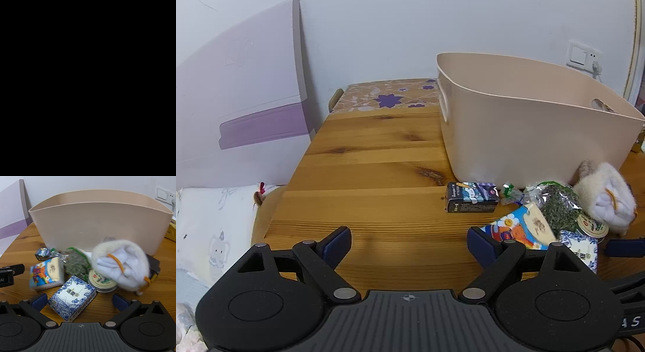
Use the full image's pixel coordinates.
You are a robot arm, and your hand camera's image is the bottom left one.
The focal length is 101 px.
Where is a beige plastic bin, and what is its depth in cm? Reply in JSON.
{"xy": [101, 222], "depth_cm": 14.4}
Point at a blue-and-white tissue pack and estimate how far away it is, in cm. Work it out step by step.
Location: (72, 297)
Edge pixels: (57, 313), (86, 282)
Apparent span = sqrt((86 - 57)^2 + (313 - 282)^2) = 42 px
Actual span: about 5.8 cm
Distance = focal length * actual span / apparent span = 101 * 5.8 / 42 = 13.9 cm
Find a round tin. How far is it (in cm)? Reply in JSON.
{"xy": [100, 282], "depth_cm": 15.5}
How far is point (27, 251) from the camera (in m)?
0.27
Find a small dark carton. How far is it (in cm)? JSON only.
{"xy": [42, 254], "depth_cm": 21.2}
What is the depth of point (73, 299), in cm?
12.6
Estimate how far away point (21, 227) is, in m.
0.55
